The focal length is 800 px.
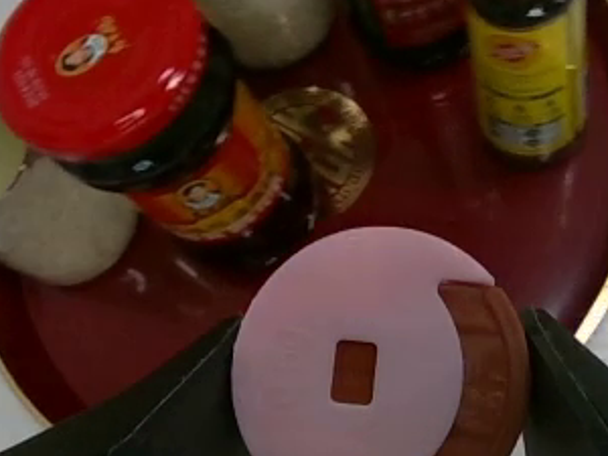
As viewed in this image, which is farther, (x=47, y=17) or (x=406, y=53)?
(x=406, y=53)

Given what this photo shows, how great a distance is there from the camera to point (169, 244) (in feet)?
1.208

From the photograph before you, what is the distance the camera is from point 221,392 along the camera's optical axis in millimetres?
118

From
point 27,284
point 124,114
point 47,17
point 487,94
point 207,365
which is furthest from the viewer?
point 27,284

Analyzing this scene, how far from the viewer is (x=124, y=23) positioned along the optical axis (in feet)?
0.788

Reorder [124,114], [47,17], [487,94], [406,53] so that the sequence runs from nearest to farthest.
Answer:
1. [124,114]
2. [47,17]
3. [487,94]
4. [406,53]

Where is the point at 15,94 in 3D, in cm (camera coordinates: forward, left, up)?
(24.3, 8.2, 3.9)

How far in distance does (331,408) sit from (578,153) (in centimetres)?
23.7

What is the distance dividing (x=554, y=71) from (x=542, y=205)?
7.4cm

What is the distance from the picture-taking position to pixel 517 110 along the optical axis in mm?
283

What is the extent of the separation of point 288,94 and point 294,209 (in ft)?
0.243

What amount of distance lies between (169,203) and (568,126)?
152mm

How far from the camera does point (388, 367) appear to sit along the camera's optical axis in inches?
4.75

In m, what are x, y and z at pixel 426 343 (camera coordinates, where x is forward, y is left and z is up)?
(0.121, -0.019, -0.018)

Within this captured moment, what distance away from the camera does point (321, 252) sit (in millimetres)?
127

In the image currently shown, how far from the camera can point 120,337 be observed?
0.359m

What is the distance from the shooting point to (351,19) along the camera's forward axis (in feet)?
1.117

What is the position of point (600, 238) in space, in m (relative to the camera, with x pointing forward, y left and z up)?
(0.305, -0.118, -0.004)

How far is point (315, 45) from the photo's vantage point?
37.3 centimetres

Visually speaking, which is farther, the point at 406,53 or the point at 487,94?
the point at 406,53

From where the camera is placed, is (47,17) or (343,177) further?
(343,177)

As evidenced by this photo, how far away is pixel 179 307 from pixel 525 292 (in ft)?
0.487

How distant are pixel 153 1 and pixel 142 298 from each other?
0.518 ft
